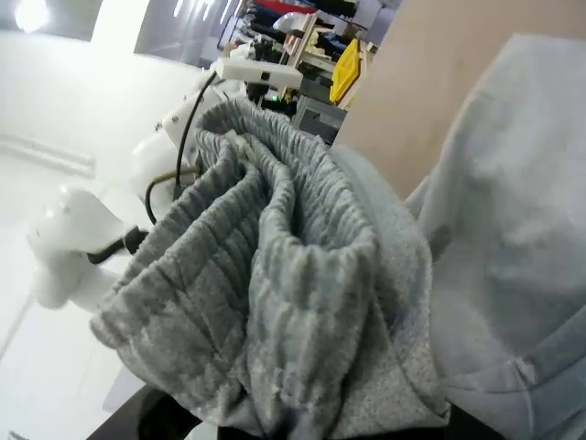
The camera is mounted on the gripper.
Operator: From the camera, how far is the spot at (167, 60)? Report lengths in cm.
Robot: 336.1 cm
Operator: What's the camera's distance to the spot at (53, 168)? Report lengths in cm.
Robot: 390.4 cm
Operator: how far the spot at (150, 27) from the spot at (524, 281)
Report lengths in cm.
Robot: 453.4 cm
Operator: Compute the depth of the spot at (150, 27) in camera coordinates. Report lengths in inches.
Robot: 132.8 in
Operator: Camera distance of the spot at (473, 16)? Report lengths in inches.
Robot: 12.5 in
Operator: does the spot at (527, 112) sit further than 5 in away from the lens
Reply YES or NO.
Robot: YES
